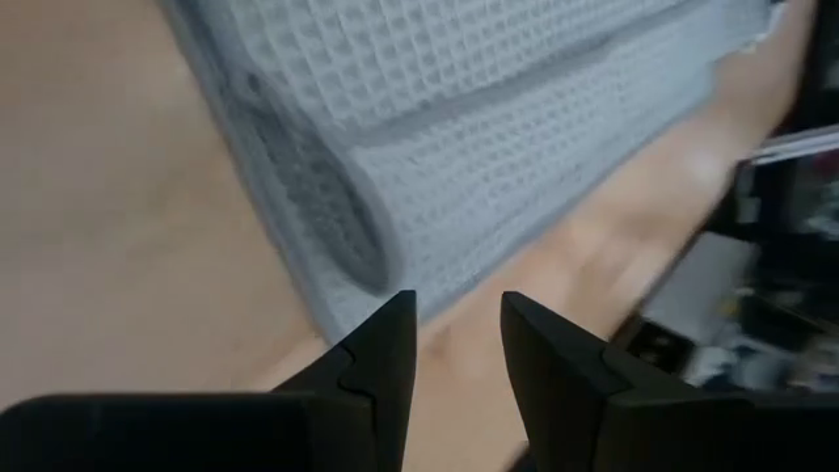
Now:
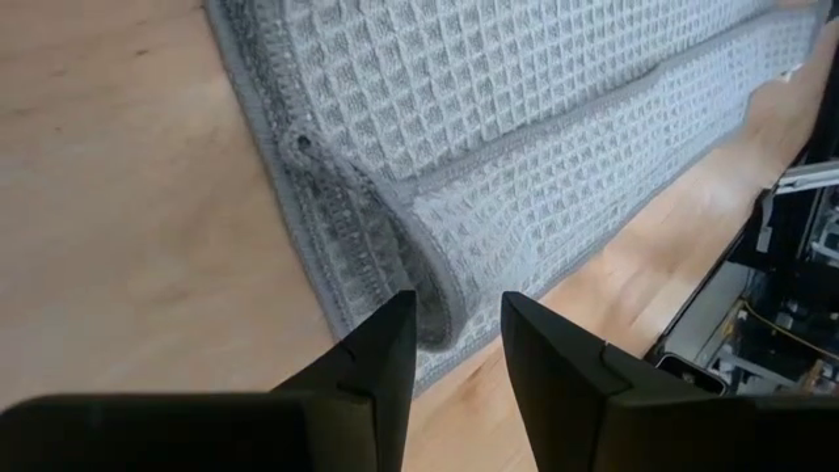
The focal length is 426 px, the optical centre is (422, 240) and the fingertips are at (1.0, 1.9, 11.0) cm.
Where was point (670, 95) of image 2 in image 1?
[624, 65]
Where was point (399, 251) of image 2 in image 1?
[348, 201]
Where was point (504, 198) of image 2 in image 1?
[454, 158]
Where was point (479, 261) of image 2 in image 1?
[430, 214]
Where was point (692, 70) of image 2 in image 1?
[646, 41]
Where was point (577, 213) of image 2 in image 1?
[535, 176]
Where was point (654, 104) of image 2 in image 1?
[608, 74]
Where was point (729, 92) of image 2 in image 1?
[689, 63]
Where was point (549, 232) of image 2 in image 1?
[507, 193]
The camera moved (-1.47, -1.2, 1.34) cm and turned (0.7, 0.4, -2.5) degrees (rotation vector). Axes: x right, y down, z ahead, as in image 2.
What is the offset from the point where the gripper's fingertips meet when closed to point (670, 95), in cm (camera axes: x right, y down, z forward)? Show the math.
Match in image 1: (624, 65)
Lens distortion: small
Corrected for the turn = (624, 65) rotated by (-0.7, -0.4, 2.5) degrees = (627, 80)
Shift in x = 627 - 670 = -43 px
Pixels from centre = 627 - 422 = 205 px
Depth = (focal length * move right - pixels from centre * move ahead) / shift = (426 * (-1.47) - 205 * 1.34) / (-43) = (-626.22 - 274.7) / (-43) = -900.92 / (-43) = 21.0 cm
Right of the camera: about 12.4 cm
Down from the camera: about -7.3 cm
Offset = (right, down, depth) - fingertips = (12.4, -7.3, 21.0) - (1.0, 1.9, 11.0) = (11.4, -9.2, 10.0) cm
Would closing now pinch that exact spot? no
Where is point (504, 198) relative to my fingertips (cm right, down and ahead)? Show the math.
Match in image 1: (454, 158)
Lens distortion: small
Corrected for the turn = (454, 158) rotated by (-0.7, -0.4, 2.5) degrees = (454, 165)
Shift in x = 454 - 504 = -50 px
Pixels from centre = 454 - 422 = 32 px
Depth = (focal length * move right - pixels from centre * move ahead) / shift = (426 * (-1.47) - 32 * 1.34) / (-50) = (-626.22 - 42.88) / (-50) = -669.1 / (-50) = 13.4 cm
Right of the camera = (x - centre x) * depth / focal length = (504 - 422) * 13.4 / 426 = 2.6 cm
Down from the camera = (y - centre y) * depth / focal length = (198 - 240) * 13.4 / 426 = -1.3 cm
Offset = (right, down, depth) - fingertips = (2.6, -1.3, 13.4) - (1.0, 1.9, 11.0) = (1.6, -3.2, 2.4) cm
Would closing now pinch that exact spot? no
